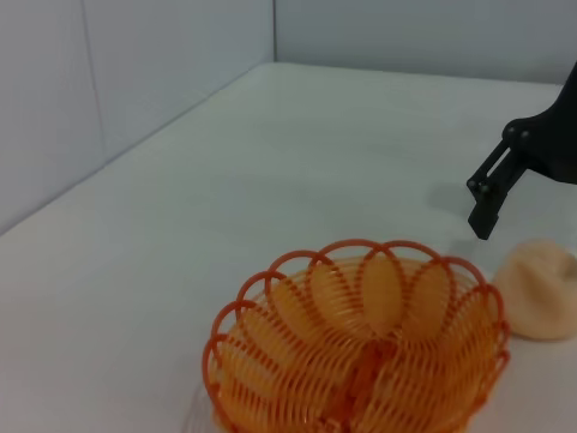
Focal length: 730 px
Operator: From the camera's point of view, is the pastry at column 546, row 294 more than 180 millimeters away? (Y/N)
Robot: Y
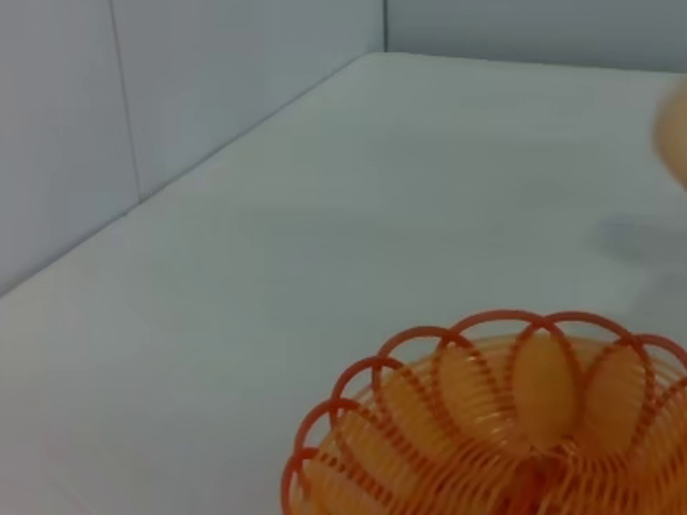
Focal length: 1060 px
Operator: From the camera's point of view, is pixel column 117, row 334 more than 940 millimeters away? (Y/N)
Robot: N
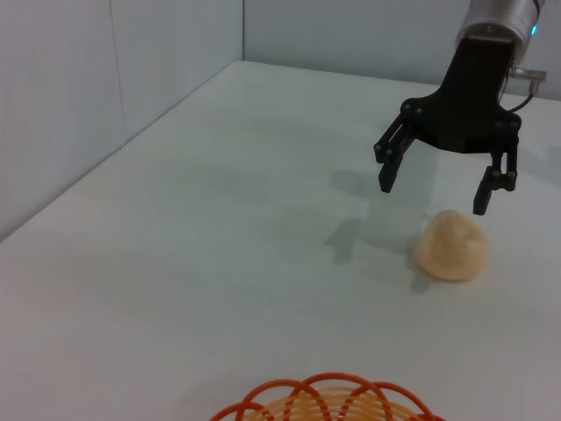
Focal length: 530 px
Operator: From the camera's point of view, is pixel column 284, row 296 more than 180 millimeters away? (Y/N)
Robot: Y
